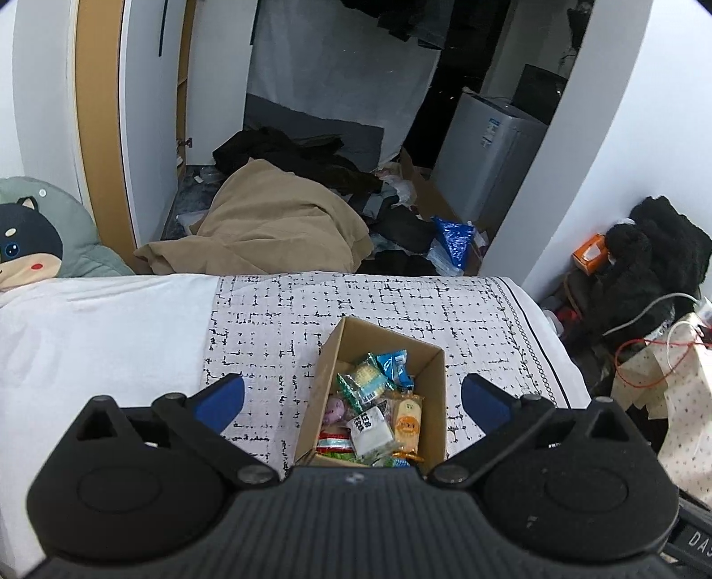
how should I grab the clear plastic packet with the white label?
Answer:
pinch it gently, don't crush the contents
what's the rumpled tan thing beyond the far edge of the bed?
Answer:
a blanket or piece of bedding
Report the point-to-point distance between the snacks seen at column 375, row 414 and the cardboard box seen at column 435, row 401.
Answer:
Roughly 8.2 cm.
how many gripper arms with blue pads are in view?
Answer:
There are two, one on each side.
